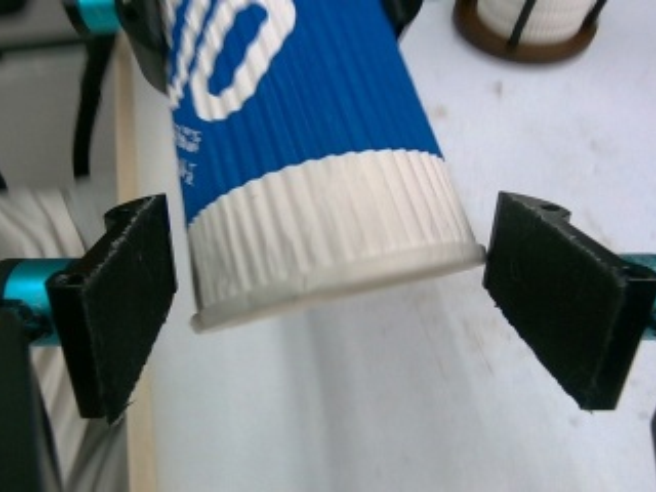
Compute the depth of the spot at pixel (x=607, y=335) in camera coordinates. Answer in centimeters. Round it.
8 centimeters
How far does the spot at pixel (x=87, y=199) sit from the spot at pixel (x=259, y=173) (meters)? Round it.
0.33 meters
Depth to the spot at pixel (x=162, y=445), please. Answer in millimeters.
199 millimeters
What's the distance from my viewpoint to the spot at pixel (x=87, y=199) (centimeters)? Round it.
36 centimeters
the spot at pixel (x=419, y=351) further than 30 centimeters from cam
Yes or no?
No
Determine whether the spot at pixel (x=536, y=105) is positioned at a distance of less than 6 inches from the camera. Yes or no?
No
